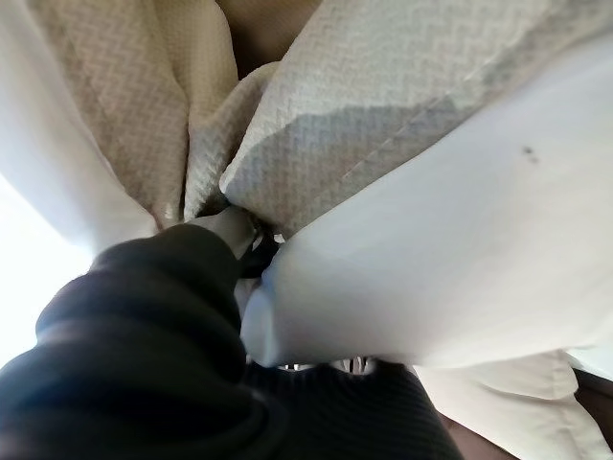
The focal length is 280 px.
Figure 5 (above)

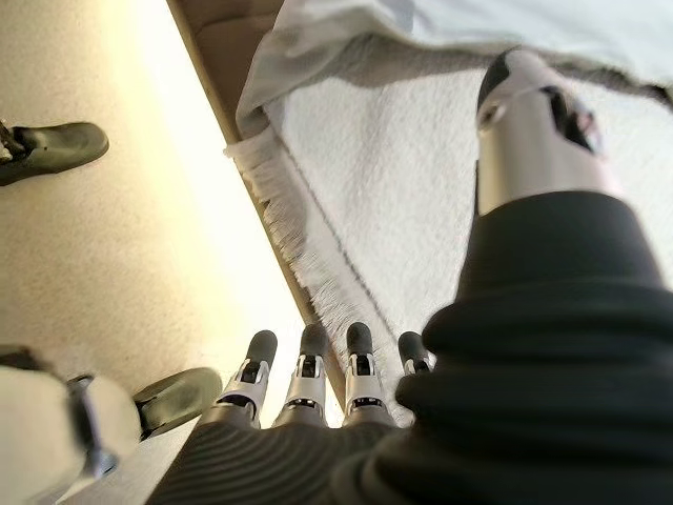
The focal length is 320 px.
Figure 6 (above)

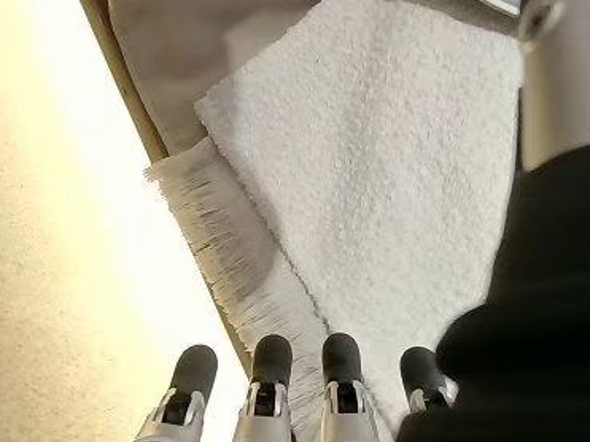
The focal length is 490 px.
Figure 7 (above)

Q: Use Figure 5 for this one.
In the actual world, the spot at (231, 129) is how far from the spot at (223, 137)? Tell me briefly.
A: Close to 0.4 cm.
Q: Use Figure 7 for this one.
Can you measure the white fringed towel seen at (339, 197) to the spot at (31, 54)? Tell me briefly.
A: It comes to 46.7 cm.
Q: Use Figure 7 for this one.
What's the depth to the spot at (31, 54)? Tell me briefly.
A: 58.9 cm.
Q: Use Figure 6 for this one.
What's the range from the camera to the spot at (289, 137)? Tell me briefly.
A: About 32.7 cm from the camera.
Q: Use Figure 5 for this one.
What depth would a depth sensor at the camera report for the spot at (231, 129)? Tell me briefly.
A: I'd estimate 9.5 cm.
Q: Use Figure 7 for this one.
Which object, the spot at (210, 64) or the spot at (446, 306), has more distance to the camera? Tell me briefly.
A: The spot at (210, 64), by depth.
